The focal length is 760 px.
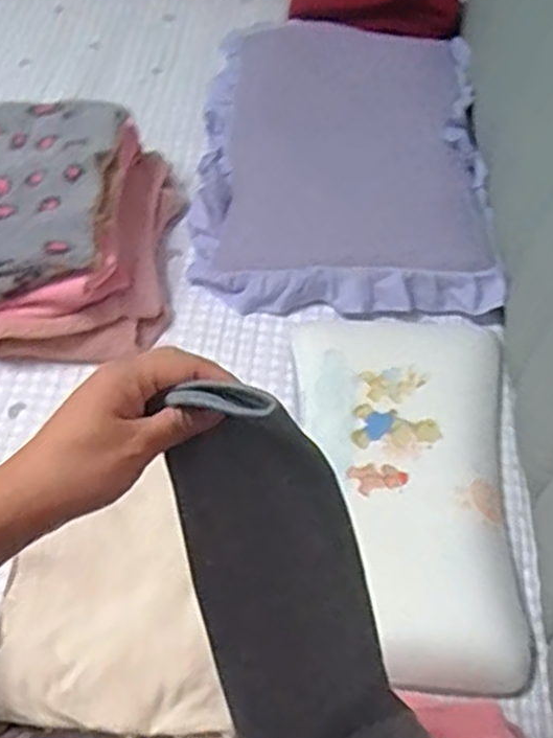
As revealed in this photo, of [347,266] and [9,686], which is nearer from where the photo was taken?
[9,686]

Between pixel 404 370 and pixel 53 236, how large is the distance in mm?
479

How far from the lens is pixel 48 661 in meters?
0.762

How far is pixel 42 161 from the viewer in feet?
3.647

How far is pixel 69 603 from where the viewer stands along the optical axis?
81.0cm

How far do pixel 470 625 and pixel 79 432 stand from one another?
56.5cm

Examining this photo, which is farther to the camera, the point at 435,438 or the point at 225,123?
the point at 225,123

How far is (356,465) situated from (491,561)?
185 mm

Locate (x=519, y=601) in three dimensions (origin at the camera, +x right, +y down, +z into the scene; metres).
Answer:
(0.269, 0.258, 0.839)

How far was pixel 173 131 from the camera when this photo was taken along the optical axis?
1398 millimetres

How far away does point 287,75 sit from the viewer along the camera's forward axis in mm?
1430

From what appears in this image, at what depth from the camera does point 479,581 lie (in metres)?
0.832

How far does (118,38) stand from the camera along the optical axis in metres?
1.593

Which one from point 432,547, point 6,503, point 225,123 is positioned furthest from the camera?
point 225,123

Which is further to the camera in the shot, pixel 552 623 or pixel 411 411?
pixel 411 411

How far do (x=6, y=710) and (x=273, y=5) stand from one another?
144.1 centimetres

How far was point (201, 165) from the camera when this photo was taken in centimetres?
133.9

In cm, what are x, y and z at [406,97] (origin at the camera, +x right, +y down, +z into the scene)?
(23.4, -49.0, 135.6)

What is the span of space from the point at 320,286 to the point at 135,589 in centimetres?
50.0

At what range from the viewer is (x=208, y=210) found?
3.982ft

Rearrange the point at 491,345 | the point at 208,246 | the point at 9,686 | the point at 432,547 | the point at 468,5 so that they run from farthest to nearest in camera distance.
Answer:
1. the point at 468,5
2. the point at 208,246
3. the point at 491,345
4. the point at 432,547
5. the point at 9,686

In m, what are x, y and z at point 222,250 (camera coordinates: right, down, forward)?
(-0.084, -0.183, 1.171)

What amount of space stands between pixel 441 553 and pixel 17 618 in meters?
0.458
